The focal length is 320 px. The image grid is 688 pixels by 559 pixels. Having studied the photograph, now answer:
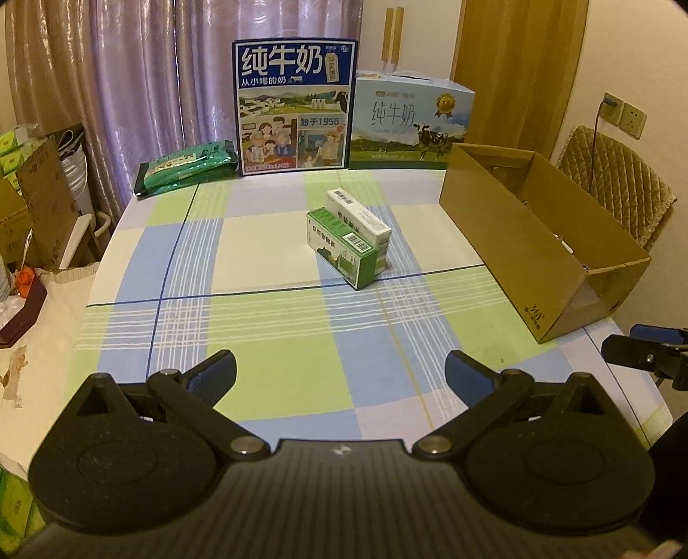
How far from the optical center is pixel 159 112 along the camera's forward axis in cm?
118.1

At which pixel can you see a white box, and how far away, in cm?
(359, 215), 41.3 cm

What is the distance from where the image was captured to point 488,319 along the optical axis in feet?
1.288

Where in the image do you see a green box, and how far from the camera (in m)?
(342,250), 0.401 m

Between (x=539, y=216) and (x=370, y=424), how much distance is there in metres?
0.541

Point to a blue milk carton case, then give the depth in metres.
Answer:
(295, 108), 0.537 metres

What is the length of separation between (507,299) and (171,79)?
149.8cm

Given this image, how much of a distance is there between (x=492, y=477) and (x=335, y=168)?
65.9cm

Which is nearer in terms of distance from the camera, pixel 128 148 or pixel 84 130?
pixel 84 130

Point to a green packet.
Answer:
[187, 166]

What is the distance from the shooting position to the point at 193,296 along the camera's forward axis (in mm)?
385

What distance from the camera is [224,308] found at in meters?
0.378

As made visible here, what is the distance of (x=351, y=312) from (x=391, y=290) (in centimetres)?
6.5

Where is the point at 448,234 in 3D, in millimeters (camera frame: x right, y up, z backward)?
(180, 69, -520)

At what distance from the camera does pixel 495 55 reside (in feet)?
2.087

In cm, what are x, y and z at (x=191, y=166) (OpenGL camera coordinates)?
(-29.2, 21.2, -55.1)

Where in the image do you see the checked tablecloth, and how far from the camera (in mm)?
(275, 336), 356 mm

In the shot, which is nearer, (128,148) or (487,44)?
(487,44)

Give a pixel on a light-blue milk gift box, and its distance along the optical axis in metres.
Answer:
(411, 121), 0.600 metres

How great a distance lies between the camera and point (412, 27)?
76.9 cm

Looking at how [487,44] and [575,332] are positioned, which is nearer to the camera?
[575,332]

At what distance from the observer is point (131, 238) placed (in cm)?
45.0

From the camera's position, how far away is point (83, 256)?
0.996 meters
